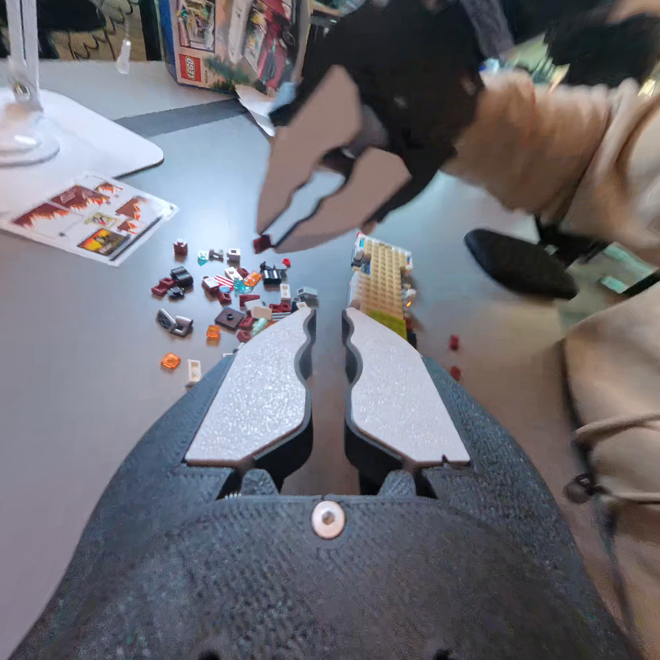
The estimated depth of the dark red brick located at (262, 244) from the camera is 7.2 inches.
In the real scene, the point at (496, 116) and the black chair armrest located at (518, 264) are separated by 9.0 inches, point to point.
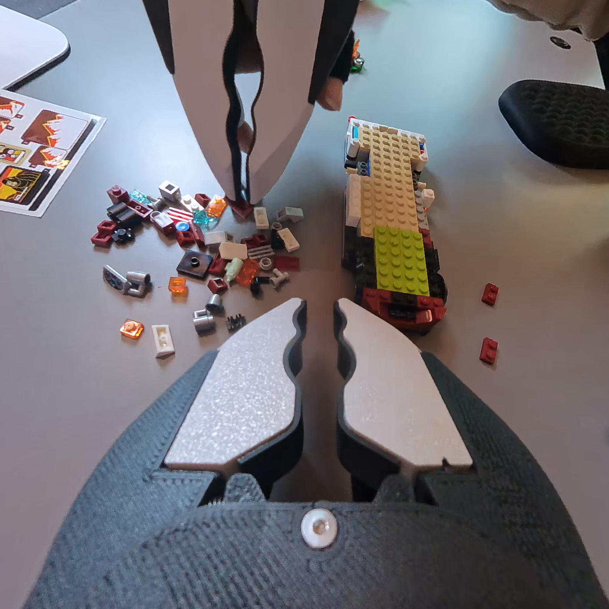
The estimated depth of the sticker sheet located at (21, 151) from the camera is 8.2 inches.
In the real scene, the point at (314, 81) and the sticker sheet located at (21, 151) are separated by 7.7 inches, point to point.
